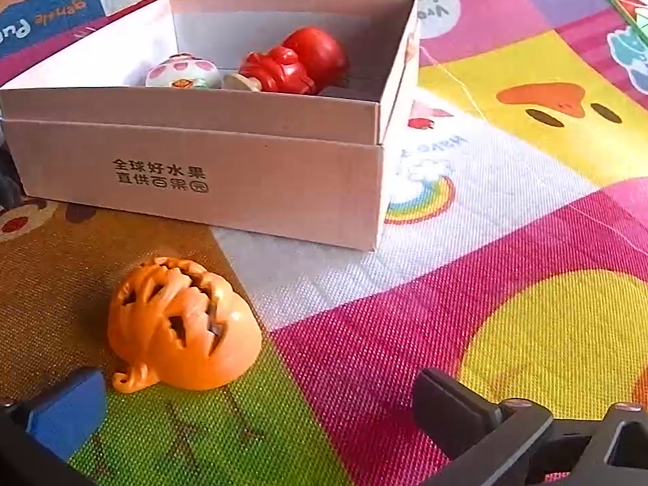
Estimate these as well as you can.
The orange pumpkin toy is approximately five centimetres in width.
The camera is separated from the orange pumpkin toy by sixteen centimetres.
